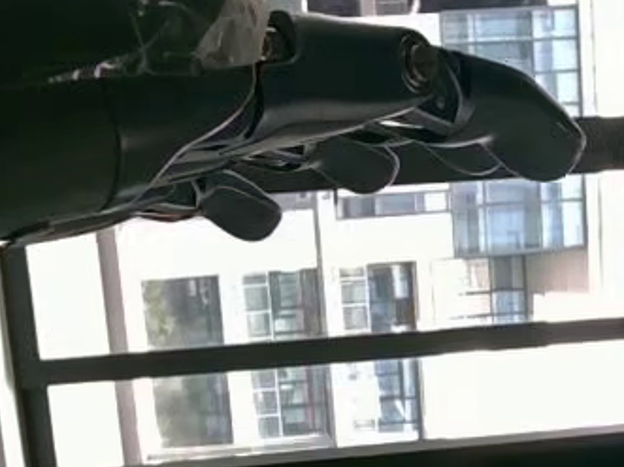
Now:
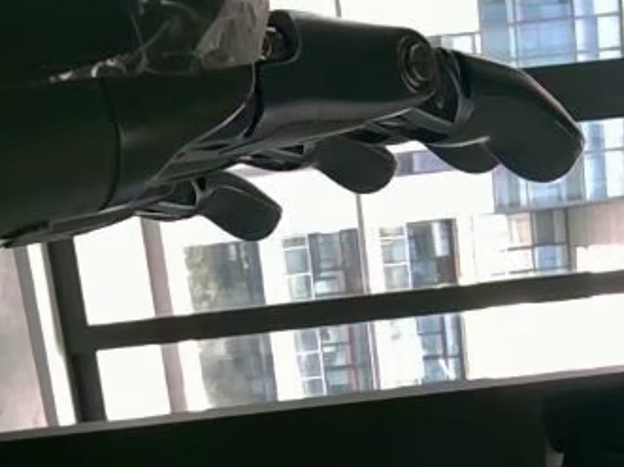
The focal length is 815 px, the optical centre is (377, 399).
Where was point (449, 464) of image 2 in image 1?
out of view
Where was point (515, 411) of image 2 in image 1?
out of view
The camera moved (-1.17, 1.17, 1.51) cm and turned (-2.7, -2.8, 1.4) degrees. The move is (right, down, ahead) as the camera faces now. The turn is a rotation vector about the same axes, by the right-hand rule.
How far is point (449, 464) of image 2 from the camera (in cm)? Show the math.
Same point in image 1: out of view, so can't triangulate
Depth by eye ≈ 39.9 cm
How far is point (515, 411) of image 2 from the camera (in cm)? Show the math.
Same point in image 1: out of view, so can't triangulate
Depth by eye ≈ 39.6 cm
